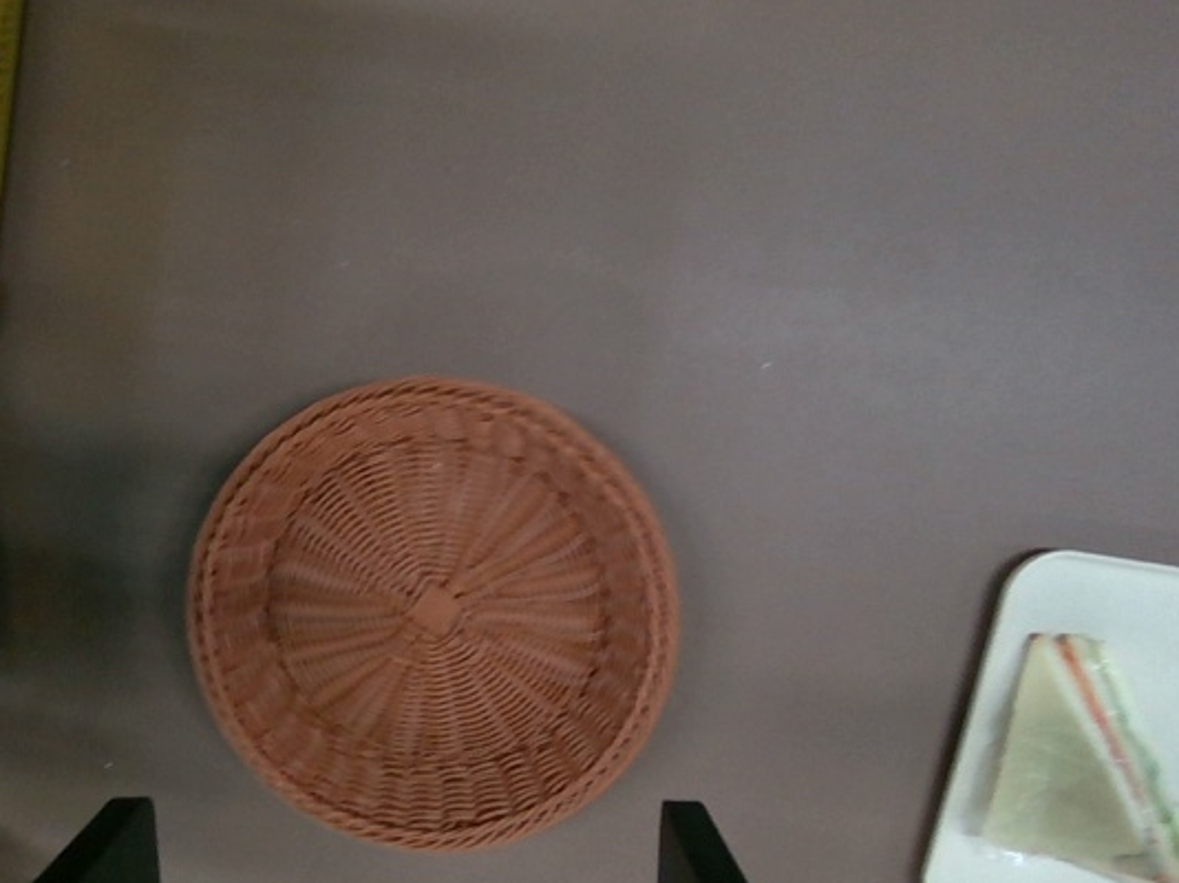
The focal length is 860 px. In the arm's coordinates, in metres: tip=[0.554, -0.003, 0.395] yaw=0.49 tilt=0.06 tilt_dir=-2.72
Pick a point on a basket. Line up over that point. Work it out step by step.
Basket: pixel (431, 614)
Where the gripper would land: (489, 523)
Error right in the image ≈ -0.037 m
Error up in the image ≈ -0.059 m
Image right, in the arm's axes = (cos(yaw), sin(yaw)) = (cos(0.49), sin(0.49)) = (0.882, 0.471)
Image up, in the arm's axes = (-sin(yaw), cos(yaw)) = (-0.471, 0.882)
Move = error right × image right + error up × image up = -0.037 × (0.882, 0.471) + (-0.059) × (-0.471, 0.882) = (-0.005, -0.069) m
New position = tip + move = (0.554, -0.003) + (-0.005, -0.069) = (0.549, -0.072) m
Distance to move = √((-0.005)² + (-0.069)²) = 0.069 m
Lined up before the move (within 0.02 m)? 0.069 ≥ 0.02, so no
